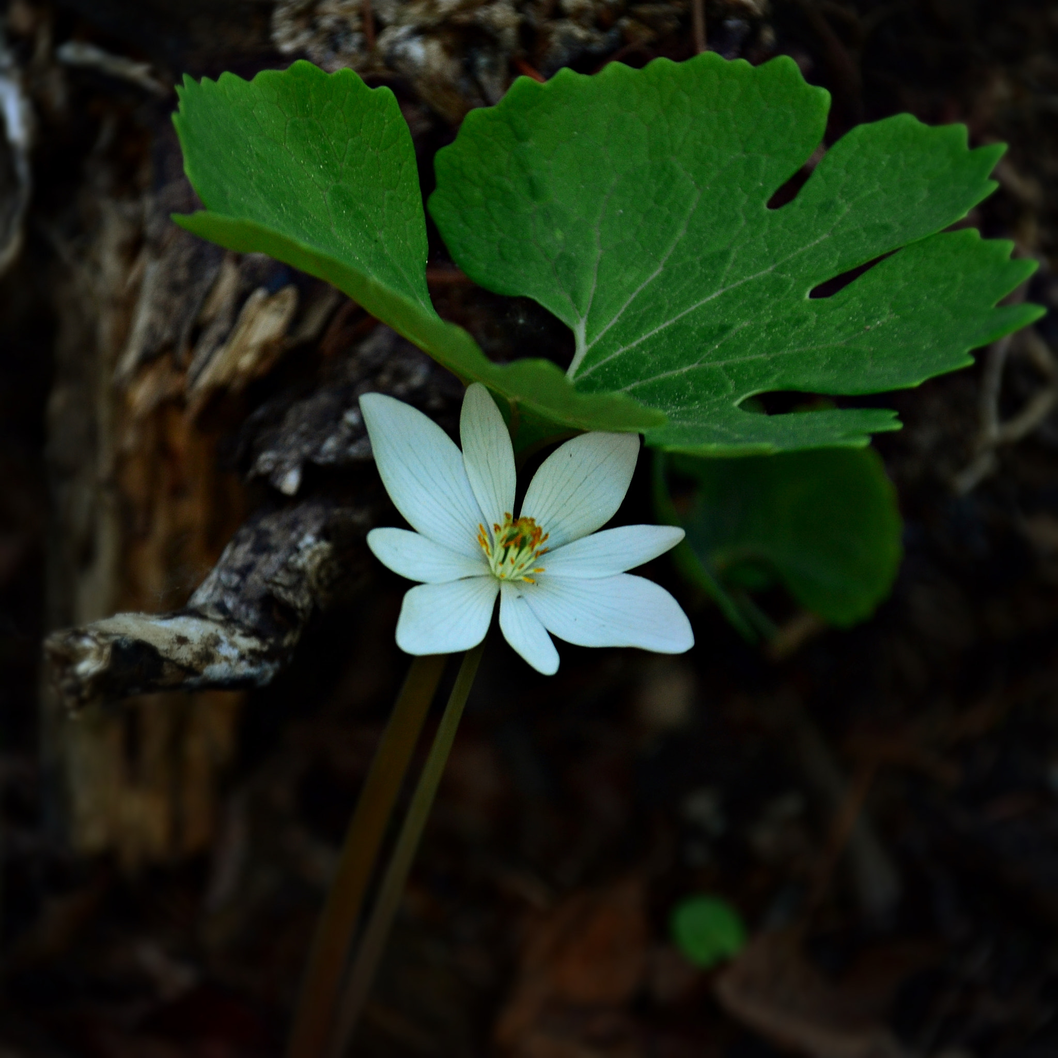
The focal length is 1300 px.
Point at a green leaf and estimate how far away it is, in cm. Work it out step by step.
Location: (717, 248)
Edges: (438, 171), (1035, 315)
Apparent size = √((1035 − 438)² + (315 − 171)²) = 614 px
Physical size ≈ 7.4 cm
Distance = focal length × physical size ÷ apparent size = 1300 × 7.4 ÷ 614 = 15.7 cm
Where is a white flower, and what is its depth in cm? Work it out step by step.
Location: (518, 548)
Edges: (360, 405), (693, 637)
Apparent size = √((693 − 360)² + (637 − 405)²) = 406 px
Physical size ≈ 4.7 cm
Distance = focal length × physical size ÷ apparent size = 1300 × 4.7 ÷ 406 = 15.0 cm
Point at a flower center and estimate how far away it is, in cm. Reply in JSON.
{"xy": [513, 548], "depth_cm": 15.0}
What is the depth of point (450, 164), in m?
0.159
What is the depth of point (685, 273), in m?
0.158
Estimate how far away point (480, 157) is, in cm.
15.9
